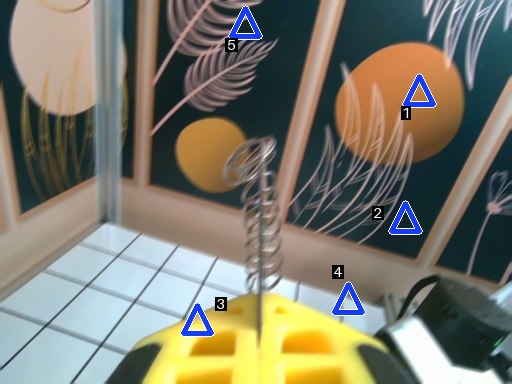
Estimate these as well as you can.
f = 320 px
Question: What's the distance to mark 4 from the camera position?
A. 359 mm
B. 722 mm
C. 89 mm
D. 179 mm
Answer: B

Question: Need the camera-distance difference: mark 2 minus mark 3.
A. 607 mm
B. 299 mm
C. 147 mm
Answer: A

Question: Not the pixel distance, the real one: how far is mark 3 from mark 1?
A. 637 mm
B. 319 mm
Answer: A

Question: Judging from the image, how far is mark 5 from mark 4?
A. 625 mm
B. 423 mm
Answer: A

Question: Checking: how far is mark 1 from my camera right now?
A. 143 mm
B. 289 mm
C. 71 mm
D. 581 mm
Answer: D

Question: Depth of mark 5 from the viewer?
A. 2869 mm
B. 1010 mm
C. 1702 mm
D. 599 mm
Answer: D

